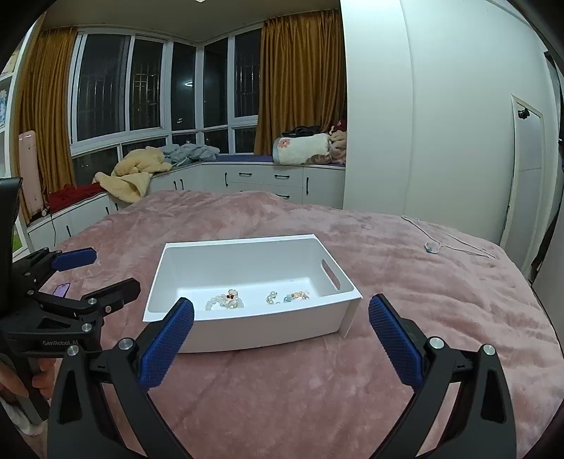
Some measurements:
Work out how far point (262, 142) is from the camera's viewpoint.
about 86.0 inches
Compared with point (286, 216), is point (115, 333) closer to the camera?
yes
how far away is point (418, 95) from the camera in this shot
about 33.2 inches
